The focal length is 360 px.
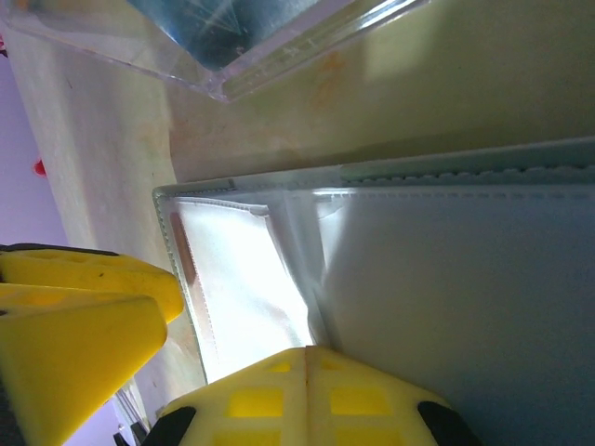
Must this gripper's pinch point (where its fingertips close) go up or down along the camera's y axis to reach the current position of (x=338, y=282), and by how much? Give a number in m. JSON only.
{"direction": "up", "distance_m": 0.023}

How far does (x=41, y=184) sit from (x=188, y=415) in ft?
1.96

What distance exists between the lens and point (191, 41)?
0.08m

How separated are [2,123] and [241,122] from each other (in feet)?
1.84

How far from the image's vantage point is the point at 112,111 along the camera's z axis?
7.33 inches

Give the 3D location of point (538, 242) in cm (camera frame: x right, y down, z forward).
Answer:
(3.2, 0.3, 4.9)

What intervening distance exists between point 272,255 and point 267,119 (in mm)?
35

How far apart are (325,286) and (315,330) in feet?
0.04

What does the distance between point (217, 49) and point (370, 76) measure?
0.118 feet

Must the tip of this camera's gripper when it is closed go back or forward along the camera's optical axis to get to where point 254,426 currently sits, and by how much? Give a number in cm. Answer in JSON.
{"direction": "back", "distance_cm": 3.5}

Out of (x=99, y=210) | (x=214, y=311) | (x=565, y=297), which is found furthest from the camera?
(x=99, y=210)

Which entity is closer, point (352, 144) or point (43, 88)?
point (352, 144)

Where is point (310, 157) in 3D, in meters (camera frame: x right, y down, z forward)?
(0.002, -0.015, 0.082)

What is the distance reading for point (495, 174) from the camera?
5.1 cm

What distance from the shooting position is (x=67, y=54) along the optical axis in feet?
0.74

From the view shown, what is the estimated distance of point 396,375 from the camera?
7.6 cm

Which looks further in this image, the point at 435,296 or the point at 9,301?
the point at 9,301

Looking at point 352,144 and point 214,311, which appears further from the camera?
point 214,311

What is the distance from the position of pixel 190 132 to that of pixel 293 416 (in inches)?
3.85

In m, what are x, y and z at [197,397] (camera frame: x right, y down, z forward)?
(-0.019, 0.032, 0.067)

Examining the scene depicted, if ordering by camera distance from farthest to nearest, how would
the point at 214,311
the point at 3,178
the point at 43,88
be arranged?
the point at 3,178 → the point at 43,88 → the point at 214,311

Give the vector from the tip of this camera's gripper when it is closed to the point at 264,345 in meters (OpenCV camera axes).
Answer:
(-0.013, 0.003, 0.023)

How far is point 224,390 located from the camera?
6.9 cm

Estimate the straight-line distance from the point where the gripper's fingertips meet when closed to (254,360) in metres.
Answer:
0.04

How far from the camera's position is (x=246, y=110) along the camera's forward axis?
9.6cm

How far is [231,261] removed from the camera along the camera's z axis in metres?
0.12

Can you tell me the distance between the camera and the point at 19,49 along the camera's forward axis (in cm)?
35.9
